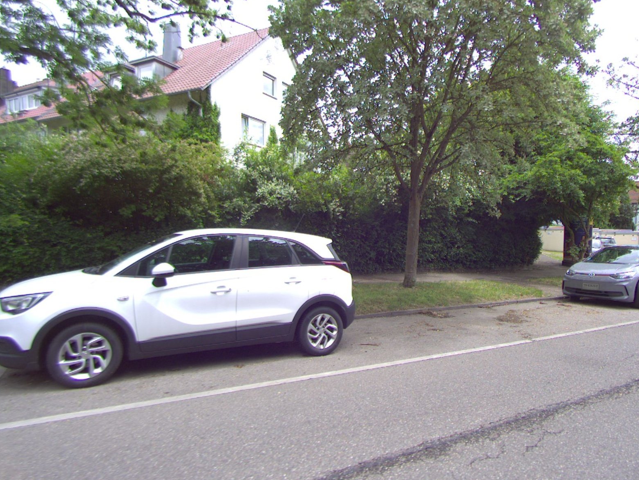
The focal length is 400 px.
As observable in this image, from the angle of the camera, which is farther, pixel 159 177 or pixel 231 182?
pixel 231 182

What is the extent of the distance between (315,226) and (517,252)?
10233mm

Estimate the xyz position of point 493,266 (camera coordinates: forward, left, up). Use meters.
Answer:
(17.02, -7.60, -1.10)

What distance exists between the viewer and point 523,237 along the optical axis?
699 inches

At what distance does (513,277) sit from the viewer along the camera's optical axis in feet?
45.0

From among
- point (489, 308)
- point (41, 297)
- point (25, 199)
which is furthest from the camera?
point (25, 199)

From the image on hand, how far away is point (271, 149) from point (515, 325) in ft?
29.6

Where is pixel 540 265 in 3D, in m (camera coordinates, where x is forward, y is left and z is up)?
(19.13, -10.96, -1.20)

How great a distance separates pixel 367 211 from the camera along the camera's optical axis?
14422 mm

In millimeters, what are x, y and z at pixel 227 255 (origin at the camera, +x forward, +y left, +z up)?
(4814, 1068, -173)

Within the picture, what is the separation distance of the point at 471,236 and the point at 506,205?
8.69 feet

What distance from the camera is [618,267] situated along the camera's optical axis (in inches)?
373

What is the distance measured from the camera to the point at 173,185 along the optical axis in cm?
1088

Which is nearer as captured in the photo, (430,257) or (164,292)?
(164,292)

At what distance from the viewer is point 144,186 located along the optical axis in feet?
36.1

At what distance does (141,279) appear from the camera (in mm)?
4397

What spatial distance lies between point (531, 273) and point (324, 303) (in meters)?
12.9

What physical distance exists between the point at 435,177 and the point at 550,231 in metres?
28.8

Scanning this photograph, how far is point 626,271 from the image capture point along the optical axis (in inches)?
364

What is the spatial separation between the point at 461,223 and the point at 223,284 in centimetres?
1336

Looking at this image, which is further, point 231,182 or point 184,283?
point 231,182

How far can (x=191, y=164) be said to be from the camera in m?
10.7

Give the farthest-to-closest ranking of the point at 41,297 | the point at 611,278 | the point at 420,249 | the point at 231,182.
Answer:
the point at 420,249
the point at 231,182
the point at 611,278
the point at 41,297
